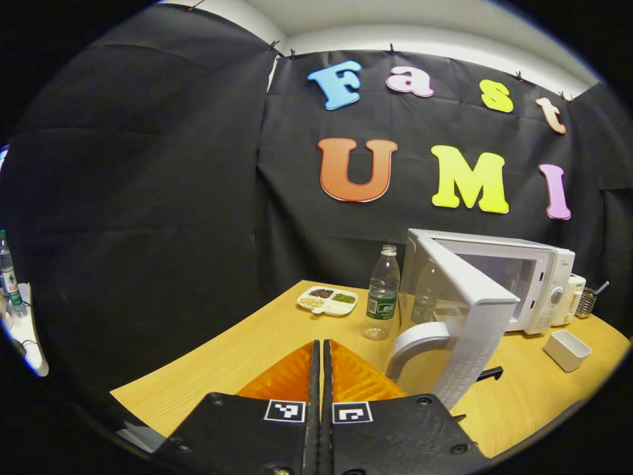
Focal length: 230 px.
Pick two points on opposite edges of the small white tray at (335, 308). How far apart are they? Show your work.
True size ~ 14.9 cm
Edges: (298, 297), (355, 303)
Apparent size = sqrt((355 - 298)**2 + (303 - 297)**2) = 57 px
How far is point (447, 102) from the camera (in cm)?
72.4
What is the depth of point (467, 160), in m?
0.745
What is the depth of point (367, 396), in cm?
7.7
